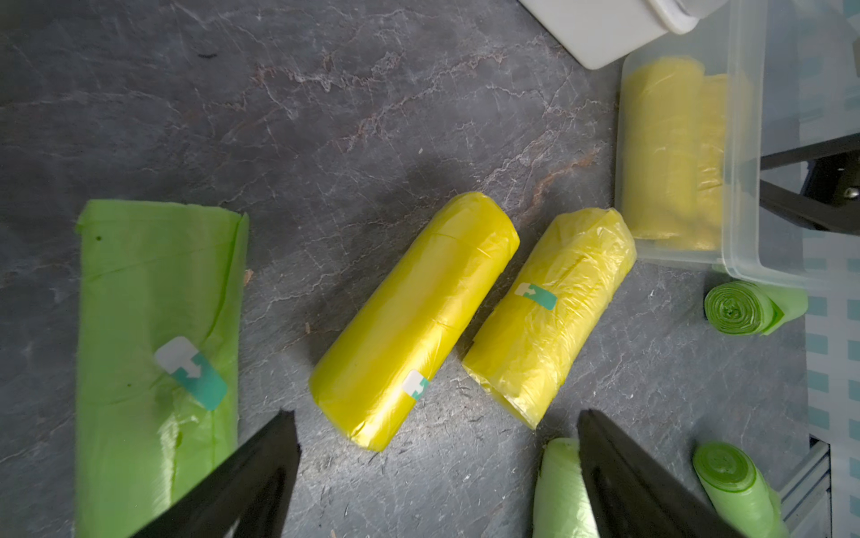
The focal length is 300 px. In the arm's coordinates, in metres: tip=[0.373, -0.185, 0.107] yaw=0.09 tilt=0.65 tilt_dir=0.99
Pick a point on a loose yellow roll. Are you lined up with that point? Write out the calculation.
Loose yellow roll: pixel (409, 321)
Spot straight below the gripper: (391, 383)
Gap right in the picture ≈ 0.011 m
Gap up in the picture ≈ 0.025 m
Picture right, in the arm's axes = (cos(yaw), sin(yaw)) = (cos(0.09), sin(0.09)) = (0.996, 0.090)
Picture up, in the arm's axes = (-sin(yaw), cos(yaw)) = (-0.090, 0.996)
Move = gap right × picture right + gap up × picture up = 0.011 × (0.996, 0.090) + 0.025 × (-0.090, 0.996) = (0.009, 0.026) m
Target = tip + move = (0.373, -0.185) + (0.009, 0.026) = (0.382, -0.159) m
Distance to move = √(0.009² + 0.026²) = 0.028 m
Lined up (within 0.02 m)? 0.028 ≥ 0.02, so no
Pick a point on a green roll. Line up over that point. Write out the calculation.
Green roll: pixel (153, 326)
Spot straight below the gripper: (391, 383)
Gap right in the picture ≈ -0.084 m
Gap up in the picture ≈ 0.031 m
Picture right, in the arm's axes = (cos(yaw), sin(yaw)) = (cos(0.09), sin(0.09)) = (0.996, 0.090)
Picture up, in the arm's axes = (-sin(yaw), cos(yaw)) = (-0.090, 0.996)
Move = gap right × picture right + gap up × picture up = -0.084 × (0.996, 0.090) + 0.031 × (-0.090, 0.996) = (-0.086, 0.023) m
Target = tip + move = (0.373, -0.185) + (-0.086, 0.023) = (0.287, -0.162) m
Distance to move = √((-0.086)² + 0.023²) = 0.089 m
Lined up before moving (within 0.02 m)? 0.089 ≥ 0.02, so no
